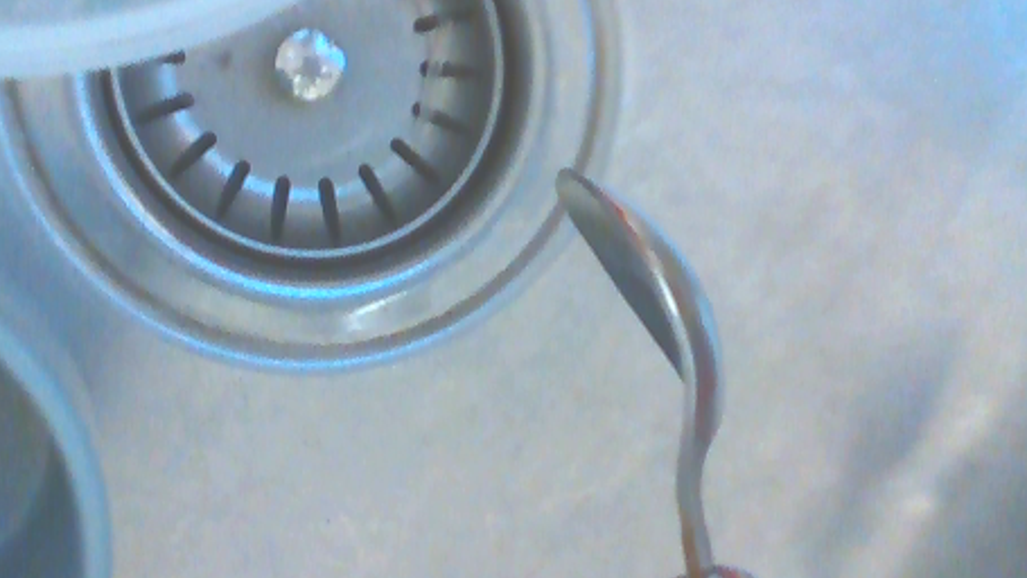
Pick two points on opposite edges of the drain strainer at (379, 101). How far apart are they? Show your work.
Physical size ≈ 7.3 cm
Endpoints: (174, 209), (502, 37)
Apparent size = √((502 - 174)² + (209 - 37)²) = 370 px
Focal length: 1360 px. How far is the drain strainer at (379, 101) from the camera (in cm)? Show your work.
Distance = focal length × physical size / apparent size = 1360 × 7.3 / 370 = 26.8 cm
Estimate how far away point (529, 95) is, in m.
0.273
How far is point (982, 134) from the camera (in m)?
0.285
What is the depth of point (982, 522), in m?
0.296
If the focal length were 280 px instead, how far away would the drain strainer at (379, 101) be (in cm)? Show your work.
Distance = focal length × physical size / apparent size = 280 × 7.3 / 370 = 5.5 cm
